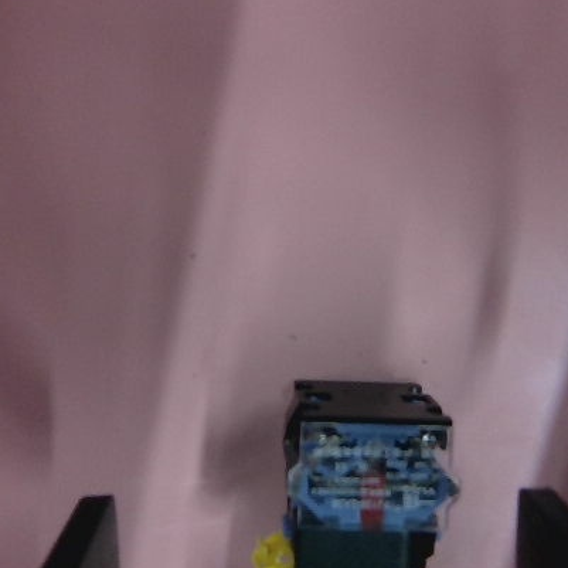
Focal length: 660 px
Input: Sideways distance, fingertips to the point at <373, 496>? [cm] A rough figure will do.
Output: Right by 1cm.
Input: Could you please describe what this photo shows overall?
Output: A boxy black and blue device, which looks like an electrical component, sits on a pale pinkish surface with soft vertical folds or ridges. A small yellow piece is beside its lower left, and the dark tips of a gripper show at the bottom left and right edges. The image is somewhat blurry, and the rest of the surface looks mostly empty.
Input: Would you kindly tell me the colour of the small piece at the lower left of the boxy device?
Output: Bright yellow.
